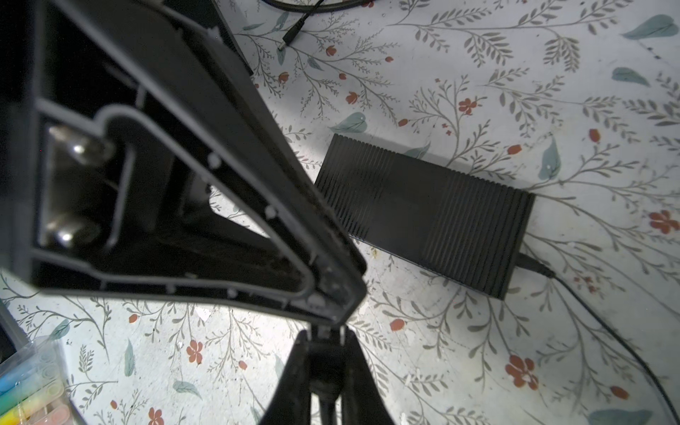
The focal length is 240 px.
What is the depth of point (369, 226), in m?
0.170
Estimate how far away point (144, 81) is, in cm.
4.1
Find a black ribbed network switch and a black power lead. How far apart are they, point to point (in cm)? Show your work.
Black ribbed network switch: pixel (445, 219), depth ≈ 15.9 cm
Black power lead: pixel (527, 263), depth ≈ 15.1 cm
Offset across the image ≈ 5.5 cm
Depth offset = 15.9 - 15.1 = 0.8 cm
Distance = √(offset across the image² + depth offset²) = √(5.5² + 0.8²) = 5.6 cm
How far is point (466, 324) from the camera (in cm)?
16.7
